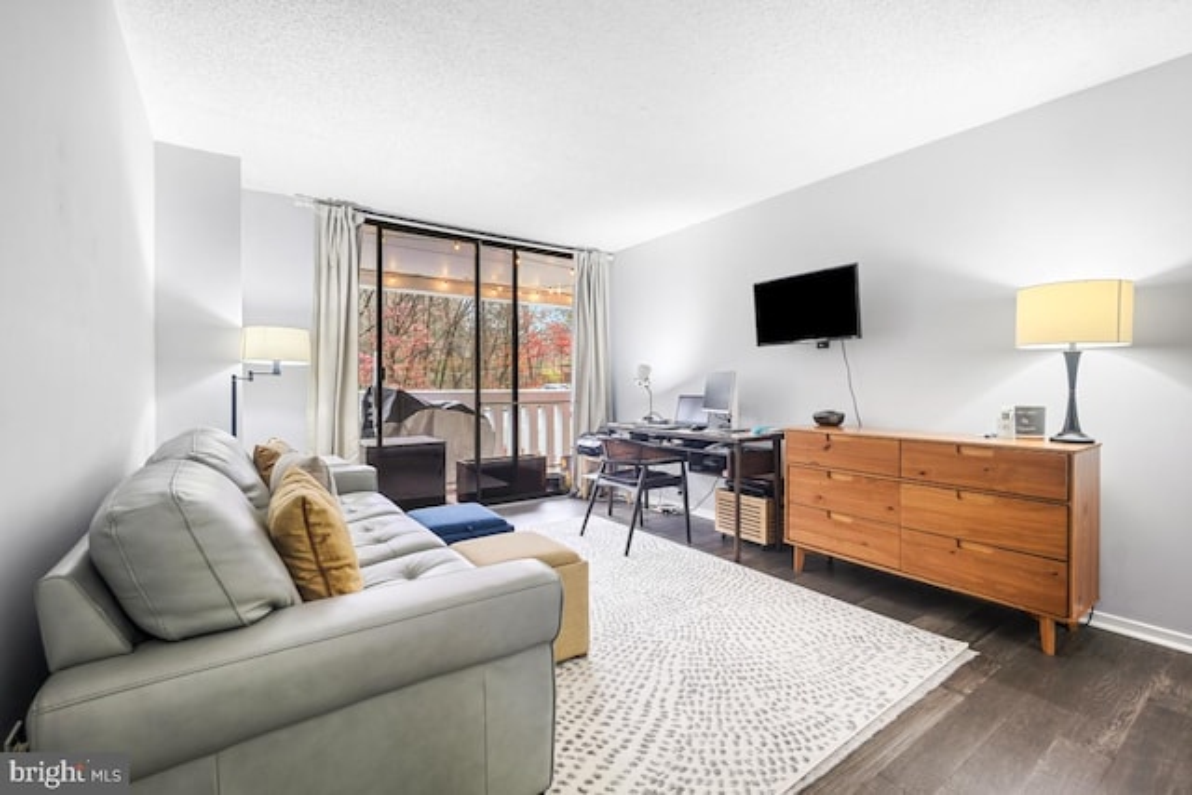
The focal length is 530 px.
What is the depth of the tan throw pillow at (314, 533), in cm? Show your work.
Opposite edges: (289, 465), (345, 595)
True span ≈ 33.5 cm
Apparent span = √((345 - 289)² + (595 - 465)²) = 142 px
Distance = focal length · true span / apparent span = 530 · 33.5 / 142 = 125.0 cm
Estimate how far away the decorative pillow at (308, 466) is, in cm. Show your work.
Opposite edges: (268, 486), (337, 487)
True span ≈ 26.4 cm
Apparent span = √((337 - 268)² + (487 - 486)²) = 69 px
Distance = focal length · true span / apparent span = 530 · 26.4 / 69 = 202.8 cm
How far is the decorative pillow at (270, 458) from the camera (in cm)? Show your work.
Opposite edges: (286, 442), (261, 478)
True span ≈ 19.6 cm
Apparent span = √((286 - 261)² + (478 - 442)²) = 44 px
Distance = focal length · true span / apparent span = 530 · 19.6 / 44 = 236.1 cm
